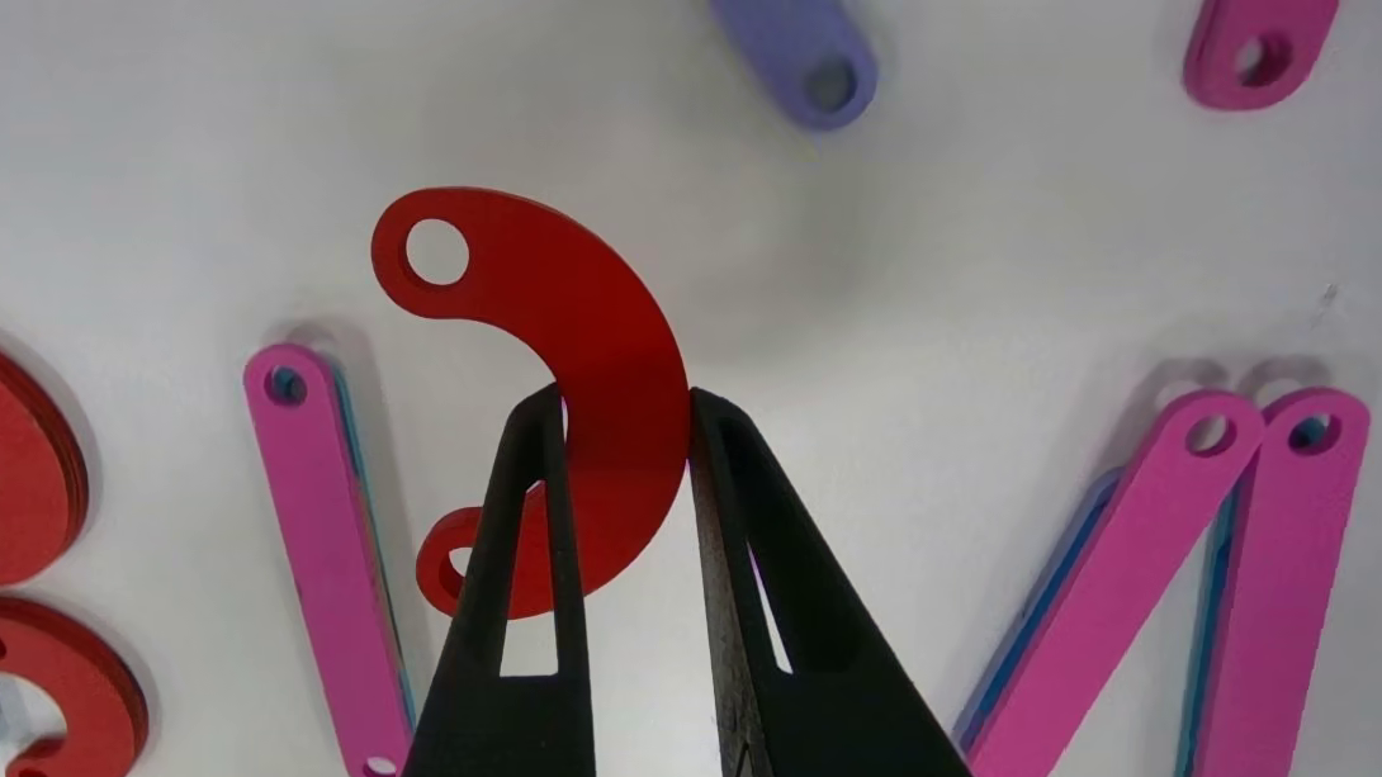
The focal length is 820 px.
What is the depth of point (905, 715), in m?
0.075
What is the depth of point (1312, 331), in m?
0.167
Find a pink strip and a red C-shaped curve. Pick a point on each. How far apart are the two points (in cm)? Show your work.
Pink strip: pixel (304, 441), depth ≈ 18.6 cm
Red C-shaped curve: pixel (17, 638), depth ≈ 22.0 cm
Gap in the image plane ≈ 10.4 cm
Depth gap = 22.0 − 18.6 = 3.4 cm
Straight-line distance = √(gap in the image plane² + depth gap²) = √(10.4² + 3.4²) = 10.9 cm
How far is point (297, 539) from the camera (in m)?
0.199
